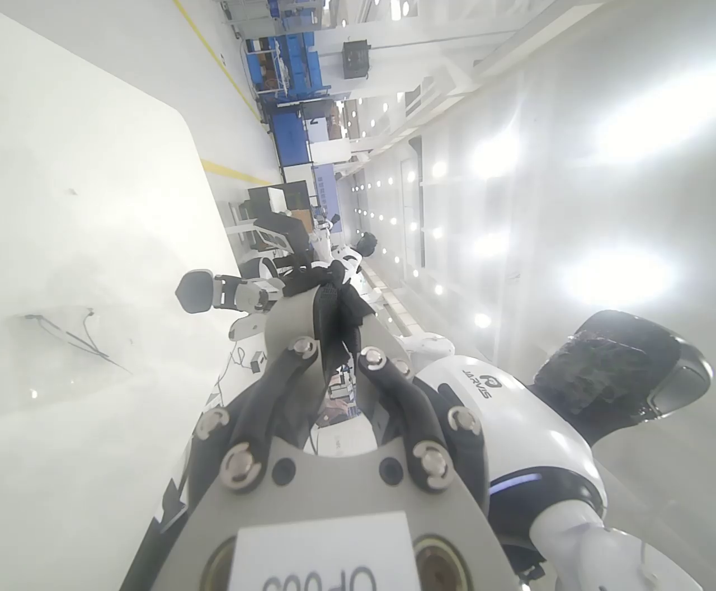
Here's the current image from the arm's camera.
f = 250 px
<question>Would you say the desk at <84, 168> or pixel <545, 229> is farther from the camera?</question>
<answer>Pixel <545, 229>, it's more distant.</answer>
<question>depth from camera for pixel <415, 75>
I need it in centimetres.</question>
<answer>Looks like 428.0 centimetres.</answer>
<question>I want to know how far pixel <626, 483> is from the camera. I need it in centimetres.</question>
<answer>272.8 centimetres, roughly.</answer>
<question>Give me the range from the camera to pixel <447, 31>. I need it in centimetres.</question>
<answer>I'd estimate 354.2 centimetres.</answer>
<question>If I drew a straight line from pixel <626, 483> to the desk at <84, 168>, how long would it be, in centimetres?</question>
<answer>Best guess: 473.6 centimetres.</answer>
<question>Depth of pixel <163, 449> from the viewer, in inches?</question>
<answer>Depth: 14.2 inches.</answer>
